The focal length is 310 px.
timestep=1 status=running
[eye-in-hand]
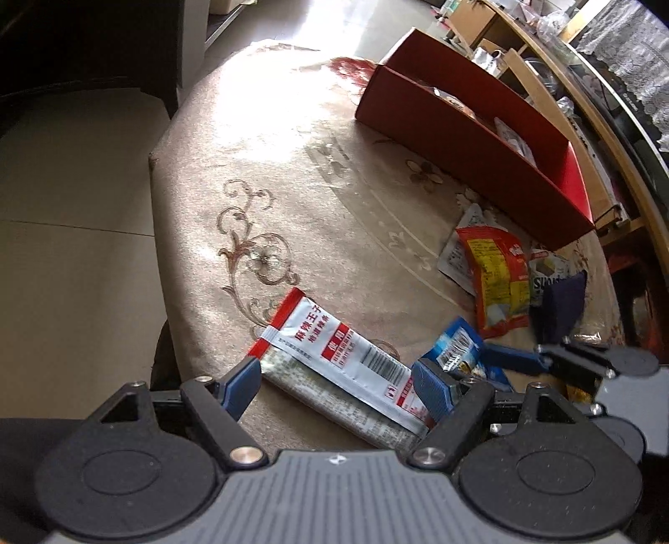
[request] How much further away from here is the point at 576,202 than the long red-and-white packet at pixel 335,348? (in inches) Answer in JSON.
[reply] {"result_in": 3.7}
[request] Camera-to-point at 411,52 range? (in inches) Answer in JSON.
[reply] {"result_in": 12.2}
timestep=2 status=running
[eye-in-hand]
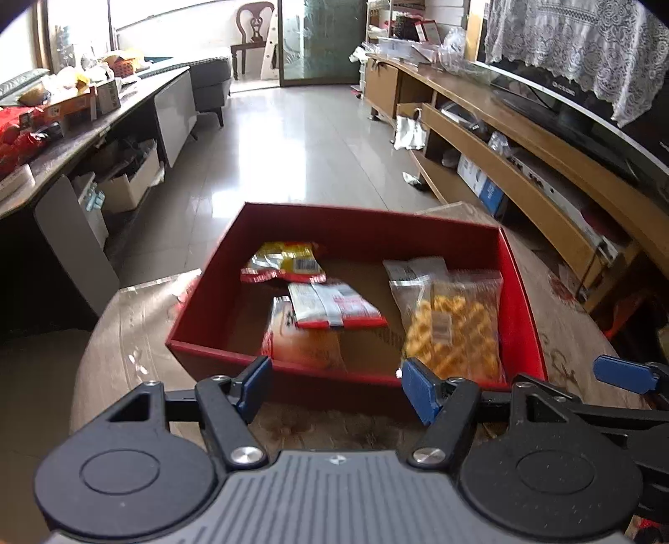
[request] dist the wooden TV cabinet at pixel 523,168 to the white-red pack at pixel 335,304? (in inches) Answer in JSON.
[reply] {"result_in": 20.2}
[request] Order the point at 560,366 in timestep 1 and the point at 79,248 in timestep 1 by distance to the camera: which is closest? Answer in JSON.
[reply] {"result": "point at 560,366 in timestep 1"}
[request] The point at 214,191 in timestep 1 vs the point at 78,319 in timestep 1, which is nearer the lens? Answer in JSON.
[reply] {"result": "point at 214,191 in timestep 1"}
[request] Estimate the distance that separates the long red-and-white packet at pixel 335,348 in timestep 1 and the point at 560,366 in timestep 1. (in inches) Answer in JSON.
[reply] {"result_in": 5.9}
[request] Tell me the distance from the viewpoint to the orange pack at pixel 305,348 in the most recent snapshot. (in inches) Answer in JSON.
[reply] {"result_in": 8.9}
